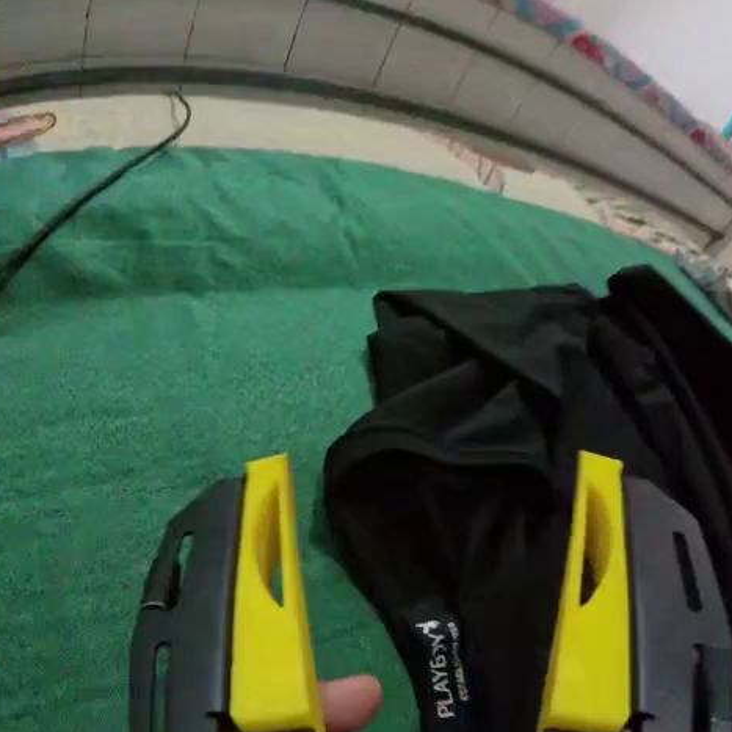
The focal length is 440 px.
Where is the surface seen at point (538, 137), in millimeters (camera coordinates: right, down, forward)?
(573, -848, 1425)

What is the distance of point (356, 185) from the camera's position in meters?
0.485

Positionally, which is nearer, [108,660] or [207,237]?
[108,660]

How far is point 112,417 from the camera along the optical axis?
0.797ft

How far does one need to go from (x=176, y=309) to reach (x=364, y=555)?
22.5 cm

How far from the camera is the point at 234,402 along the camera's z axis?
275mm

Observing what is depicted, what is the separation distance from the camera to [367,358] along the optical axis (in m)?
0.337

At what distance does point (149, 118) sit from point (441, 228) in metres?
0.421

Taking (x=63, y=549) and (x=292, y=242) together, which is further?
(x=292, y=242)

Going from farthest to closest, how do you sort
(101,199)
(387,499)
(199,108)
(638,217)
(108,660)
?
(638,217)
(199,108)
(101,199)
(387,499)
(108,660)

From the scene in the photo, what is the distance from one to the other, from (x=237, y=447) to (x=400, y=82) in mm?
1260

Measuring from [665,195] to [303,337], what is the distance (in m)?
2.296

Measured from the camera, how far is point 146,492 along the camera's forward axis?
21.8cm

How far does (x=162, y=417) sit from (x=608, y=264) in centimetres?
65.4

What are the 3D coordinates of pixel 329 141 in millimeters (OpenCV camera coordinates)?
(-59, -322, 607)

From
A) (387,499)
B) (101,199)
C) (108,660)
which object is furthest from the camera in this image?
(101,199)

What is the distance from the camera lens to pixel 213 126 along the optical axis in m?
0.552

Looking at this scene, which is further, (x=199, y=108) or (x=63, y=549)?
(x=199, y=108)

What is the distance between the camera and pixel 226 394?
277mm

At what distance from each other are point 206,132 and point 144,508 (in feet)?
1.638

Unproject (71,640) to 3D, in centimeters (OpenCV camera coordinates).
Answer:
(-14.6, 11.6, 15.7)

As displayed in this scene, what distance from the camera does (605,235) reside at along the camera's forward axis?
0.711 metres

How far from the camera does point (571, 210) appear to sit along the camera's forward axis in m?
0.778
